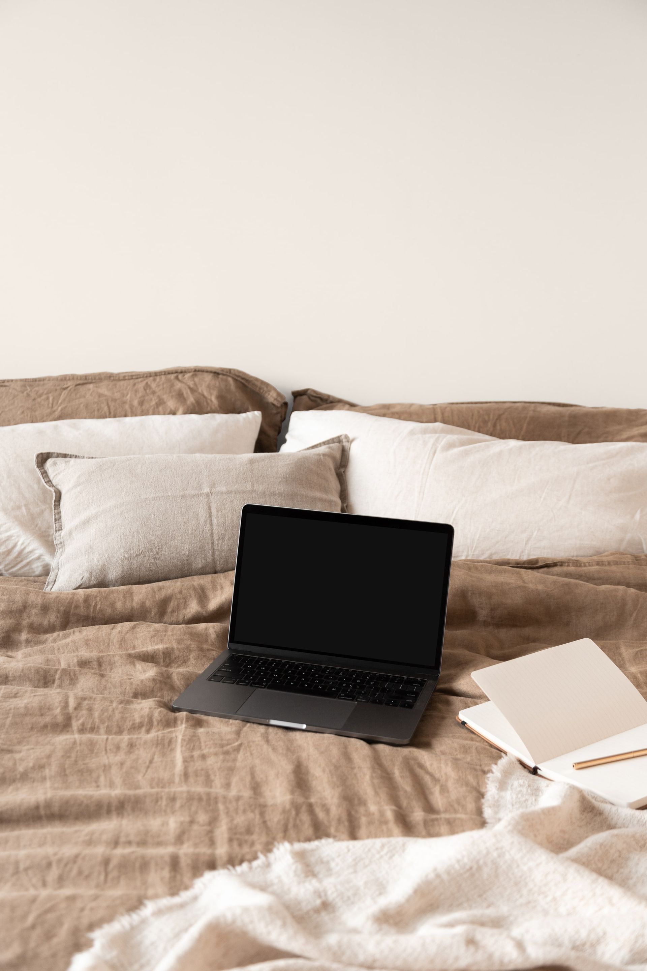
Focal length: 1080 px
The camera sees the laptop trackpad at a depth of 132 centimeters.
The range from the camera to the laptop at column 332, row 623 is 144 centimeters.
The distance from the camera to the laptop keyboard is 139 centimeters.
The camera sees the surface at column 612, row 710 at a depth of 126 centimeters.
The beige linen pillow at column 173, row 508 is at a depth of 164 centimeters.
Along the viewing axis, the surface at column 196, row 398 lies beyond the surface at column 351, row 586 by 58 centimeters.
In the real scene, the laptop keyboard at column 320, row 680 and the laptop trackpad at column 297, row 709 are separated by 9 centimeters, point to point.
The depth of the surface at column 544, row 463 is 176 centimeters.
